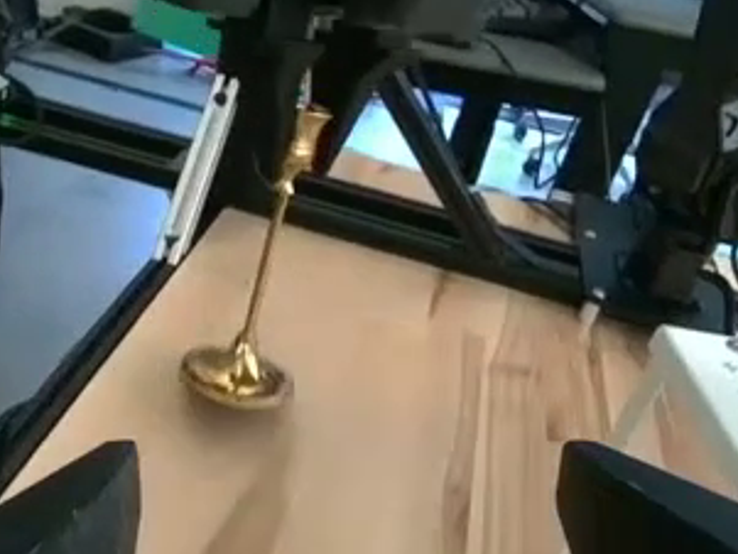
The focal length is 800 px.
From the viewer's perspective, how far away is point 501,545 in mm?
422

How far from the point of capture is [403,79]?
60.6 centimetres

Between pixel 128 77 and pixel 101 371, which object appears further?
pixel 128 77

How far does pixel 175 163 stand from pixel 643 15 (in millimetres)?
680

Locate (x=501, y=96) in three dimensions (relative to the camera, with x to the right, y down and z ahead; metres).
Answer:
(0.164, -0.226, 1.044)

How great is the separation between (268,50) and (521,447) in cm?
28.3

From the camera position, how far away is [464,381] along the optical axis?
1.773 ft

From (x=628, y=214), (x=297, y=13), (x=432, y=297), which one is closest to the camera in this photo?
(x=297, y=13)

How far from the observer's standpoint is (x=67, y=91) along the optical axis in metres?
3.08

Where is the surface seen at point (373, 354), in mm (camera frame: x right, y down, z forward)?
(2, 53, 543)

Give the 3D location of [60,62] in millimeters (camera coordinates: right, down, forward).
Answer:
(-1311, -910, 3311)

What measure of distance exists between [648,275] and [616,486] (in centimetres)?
61.0

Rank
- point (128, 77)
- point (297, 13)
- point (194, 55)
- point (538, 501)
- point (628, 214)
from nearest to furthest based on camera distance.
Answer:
point (297, 13) < point (538, 501) < point (628, 214) < point (128, 77) < point (194, 55)

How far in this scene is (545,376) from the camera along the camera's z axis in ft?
1.87

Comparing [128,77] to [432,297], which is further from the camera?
[128,77]

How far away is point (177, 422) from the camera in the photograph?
43.9 cm

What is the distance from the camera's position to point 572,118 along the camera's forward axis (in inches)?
42.51

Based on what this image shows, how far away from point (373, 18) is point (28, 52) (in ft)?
11.20

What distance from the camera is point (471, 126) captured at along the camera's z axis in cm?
147.6

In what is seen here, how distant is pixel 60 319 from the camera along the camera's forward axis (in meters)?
1.88

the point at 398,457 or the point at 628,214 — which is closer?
the point at 398,457

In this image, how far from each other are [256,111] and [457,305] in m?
0.28

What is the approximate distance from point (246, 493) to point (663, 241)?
0.41 m
